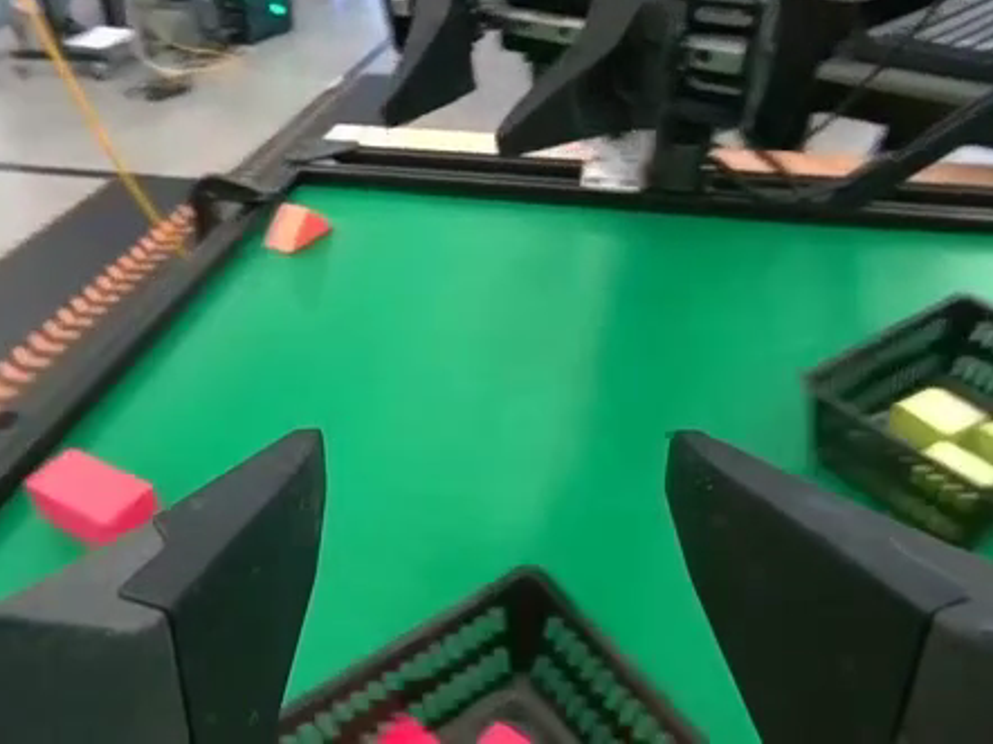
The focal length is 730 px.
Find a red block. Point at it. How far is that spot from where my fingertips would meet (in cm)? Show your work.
Where the fingertips would meet: at (495, 474), depth: about 11.0 cm
Red block: at (95, 500), depth: about 36.6 cm
Forward = object depth - fingertip depth = 36.6 - 11.0 = 25.6 cm
Right of the fingertips: about -17.8 cm
Down from the fingertips: about 5.8 cm
Straight-line distance = sqrt(forward^2 + right^2 + down^2) = sqrt(25.6^2 + (-17.8)^2 + 5.8^2) = 31.7 cm
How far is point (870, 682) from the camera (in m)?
0.064
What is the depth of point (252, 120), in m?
3.402
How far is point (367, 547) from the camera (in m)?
0.372
